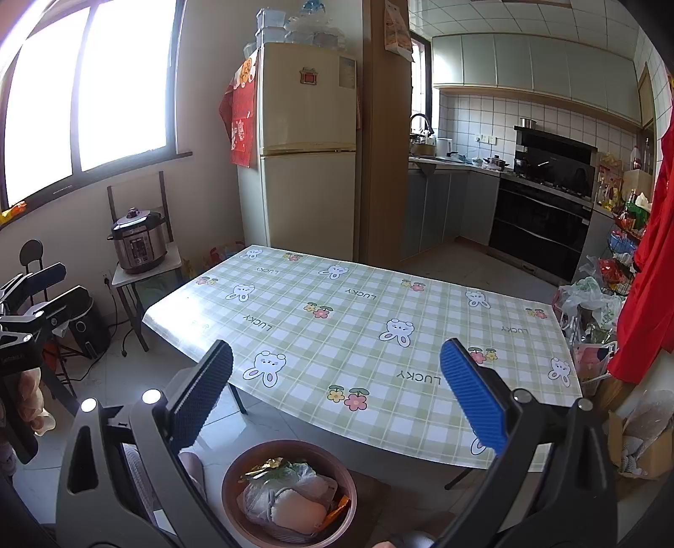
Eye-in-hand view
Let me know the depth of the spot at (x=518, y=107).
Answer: It's about 175.7 cm away.
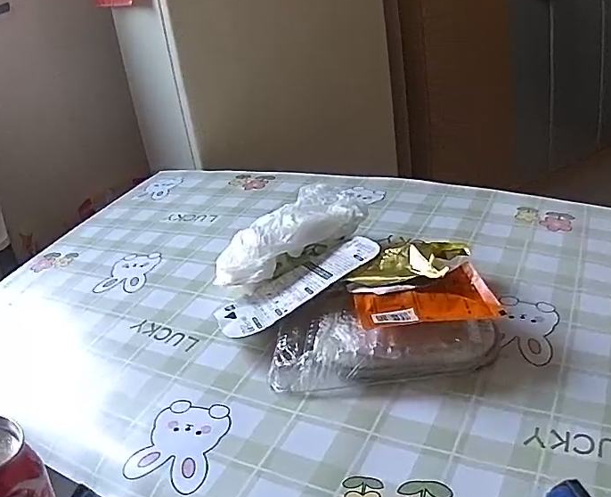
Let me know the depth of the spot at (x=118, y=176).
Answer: It's about 155.9 cm away.
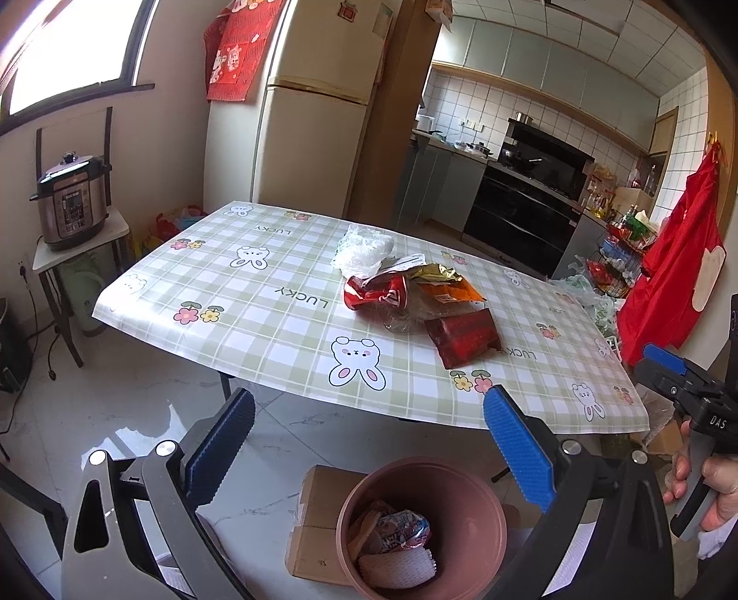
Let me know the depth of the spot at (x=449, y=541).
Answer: It's about 39.1 cm away.
